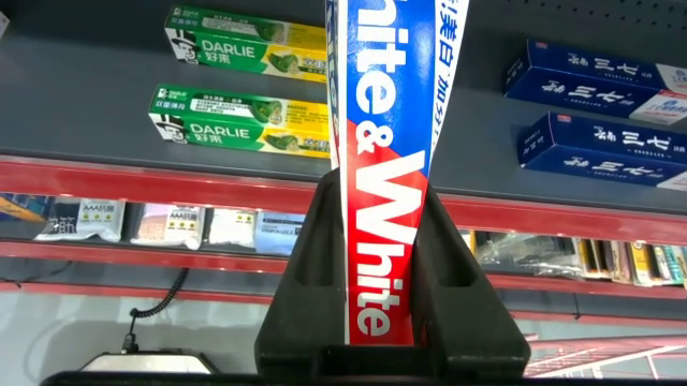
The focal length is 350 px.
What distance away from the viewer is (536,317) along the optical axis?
1238mm

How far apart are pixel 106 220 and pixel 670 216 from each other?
2.941 ft

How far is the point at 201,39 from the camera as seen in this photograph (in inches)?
13.82

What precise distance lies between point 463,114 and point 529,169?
98mm

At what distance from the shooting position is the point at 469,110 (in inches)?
16.26

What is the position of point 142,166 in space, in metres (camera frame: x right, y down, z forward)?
(-0.192, -0.030, 0.332)

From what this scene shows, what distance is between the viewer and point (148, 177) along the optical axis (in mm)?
336

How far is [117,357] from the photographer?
94.8 centimetres

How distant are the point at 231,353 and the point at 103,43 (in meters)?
0.981

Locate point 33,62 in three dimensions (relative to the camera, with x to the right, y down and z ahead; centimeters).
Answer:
(-32.0, -14.2, 35.7)

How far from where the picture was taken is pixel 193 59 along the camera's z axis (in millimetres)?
377

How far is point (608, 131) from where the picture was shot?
1.165 feet

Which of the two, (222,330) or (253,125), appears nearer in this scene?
(253,125)

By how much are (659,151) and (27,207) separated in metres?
0.958

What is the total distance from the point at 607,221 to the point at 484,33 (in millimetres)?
282

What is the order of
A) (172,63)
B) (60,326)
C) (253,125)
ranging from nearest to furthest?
(253,125), (172,63), (60,326)

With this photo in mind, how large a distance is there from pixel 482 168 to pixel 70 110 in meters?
0.432

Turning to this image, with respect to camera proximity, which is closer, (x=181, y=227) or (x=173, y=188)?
(x=173, y=188)

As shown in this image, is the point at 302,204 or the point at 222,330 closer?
the point at 302,204

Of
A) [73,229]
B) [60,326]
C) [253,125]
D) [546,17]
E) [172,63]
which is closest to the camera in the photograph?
[253,125]

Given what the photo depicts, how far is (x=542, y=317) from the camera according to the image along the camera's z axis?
1.244 metres

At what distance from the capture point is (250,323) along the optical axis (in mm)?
1126

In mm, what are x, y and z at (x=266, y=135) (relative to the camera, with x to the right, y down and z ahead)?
(-71, -58, 326)
